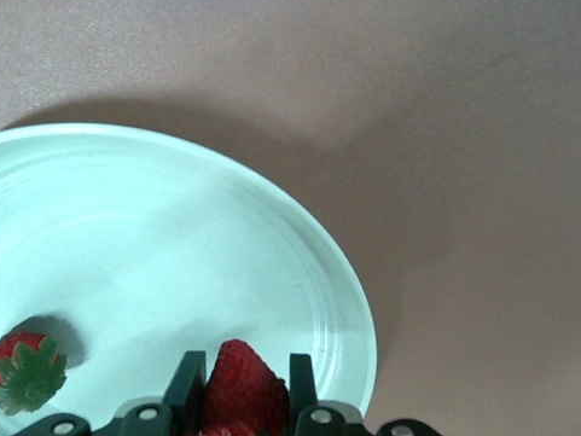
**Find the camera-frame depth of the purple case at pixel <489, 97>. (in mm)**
Not in frame.

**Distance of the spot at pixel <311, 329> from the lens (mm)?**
~195 millimetres.

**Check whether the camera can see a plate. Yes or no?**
Yes.

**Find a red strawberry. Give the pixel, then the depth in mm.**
<244, 396>, 143 millimetres

